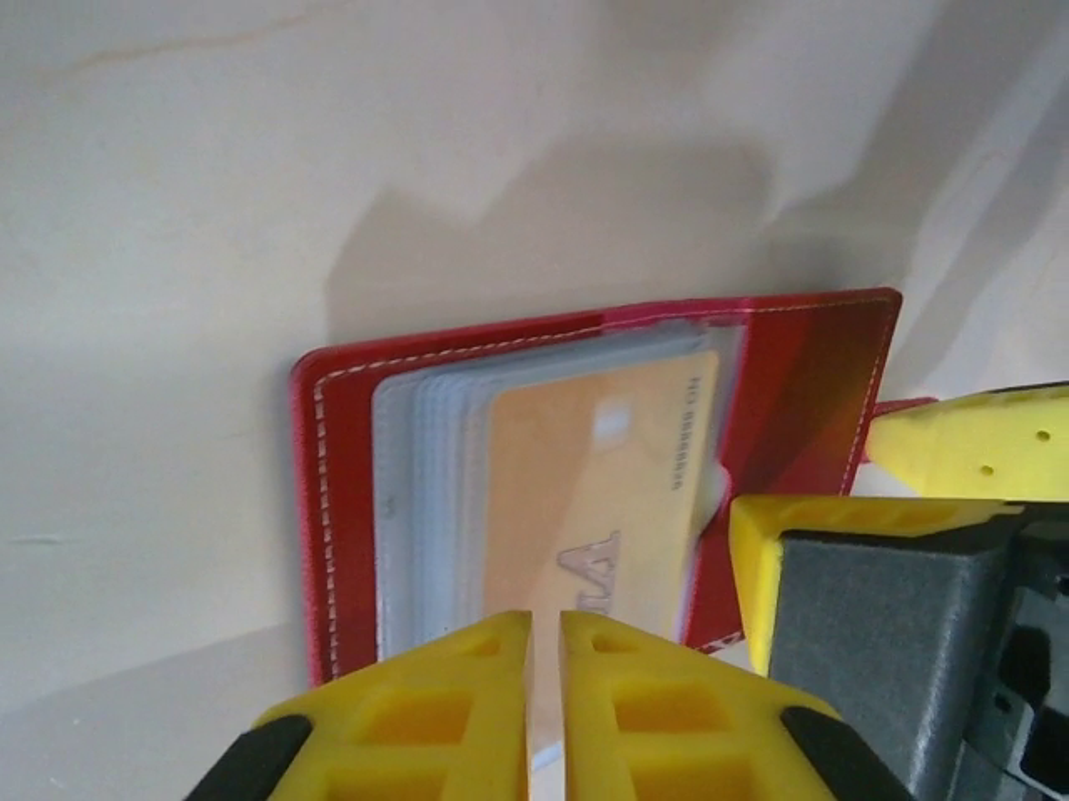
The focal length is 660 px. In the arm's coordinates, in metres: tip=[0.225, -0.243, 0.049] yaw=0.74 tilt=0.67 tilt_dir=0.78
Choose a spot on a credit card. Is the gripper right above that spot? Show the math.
Credit card: pixel (585, 484)
Where the gripper would land: (461, 566)
Offset right in the picture ~ 0.026 m
Offset up in the picture ~ 0.006 m
Picture right, in the arm's axes = (cos(yaw), sin(yaw)) = (cos(0.74), sin(0.74)) = (0.738, 0.674)
Picture up, in the arm's axes = (-sin(yaw), cos(yaw)) = (-0.674, 0.738)
Move = offset right * picture right + offset up * picture up = 0.026 * (0.738, 0.674) + 0.006 * (-0.674, 0.738) = (0.015, 0.022) m
New position = tip + move = (0.225, -0.243) + (0.015, 0.022) = (0.240, -0.221) m
Length of the move = sqrt(0.015**2 + 0.022**2) = 0.027 m
Lined up (within 0.02 m)? 0.027 >= 0.02, so no
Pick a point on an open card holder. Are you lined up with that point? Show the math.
Open card holder: pixel (802, 384)
Where the gripper would land: (461, 566)
Offset right in the picture ~ 0.104 m
Offset up in the picture ~ 0.004 m
Picture right, in the arm's axes = (cos(yaw), sin(yaw)) = (cos(0.74), sin(0.74)) = (0.738, 0.674)
Picture up, in the arm's axes = (-sin(yaw), cos(yaw)) = (-0.674, 0.738)
Move = offset right * picture right + offset up * picture up = 0.104 * (0.738, 0.674) + 0.004 * (-0.674, 0.738) = (0.074, 0.073) m
New position = tip + move = (0.225, -0.243) + (0.074, 0.073) = (0.299, -0.170) m
Length of the move = sqrt(0.074**2 + 0.073**2) = 0.104 m
Lined up (within 0.02 m)? 0.104 >= 0.02, so no
